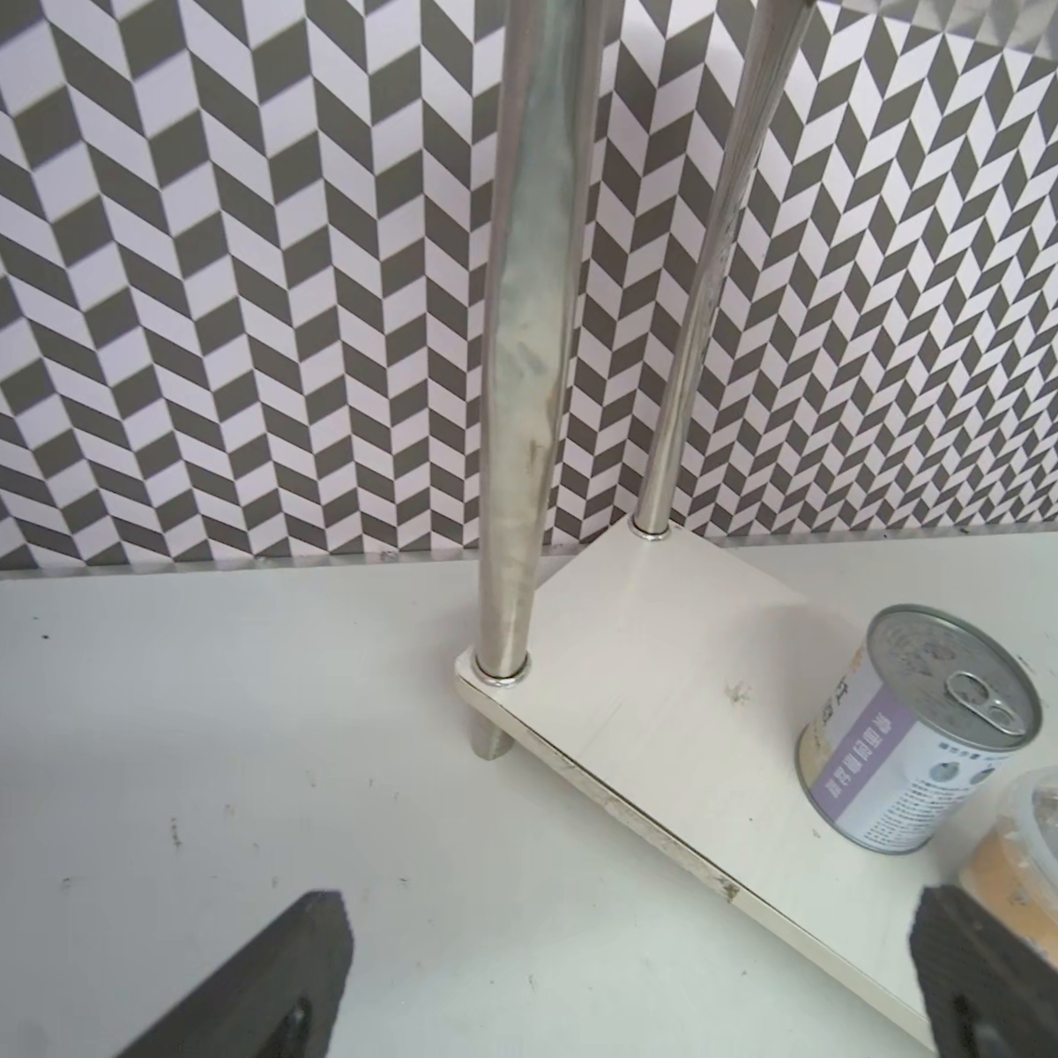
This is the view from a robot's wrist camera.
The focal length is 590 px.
length (the silver can) (centimetres) = 11.5
sensor-to-silver can distance (centimetres) = 24.7
